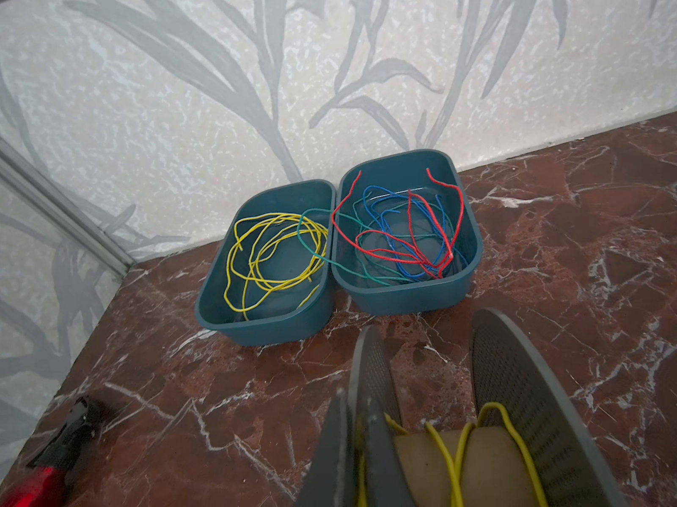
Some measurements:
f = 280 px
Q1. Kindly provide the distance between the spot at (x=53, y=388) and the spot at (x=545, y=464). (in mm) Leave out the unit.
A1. 647

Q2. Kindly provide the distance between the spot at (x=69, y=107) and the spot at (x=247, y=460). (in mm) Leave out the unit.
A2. 505

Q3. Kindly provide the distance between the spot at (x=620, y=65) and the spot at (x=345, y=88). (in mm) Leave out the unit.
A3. 433

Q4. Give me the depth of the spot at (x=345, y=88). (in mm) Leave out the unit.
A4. 429

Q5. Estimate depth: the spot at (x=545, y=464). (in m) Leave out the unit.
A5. 0.091

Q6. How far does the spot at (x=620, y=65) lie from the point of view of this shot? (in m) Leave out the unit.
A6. 0.414

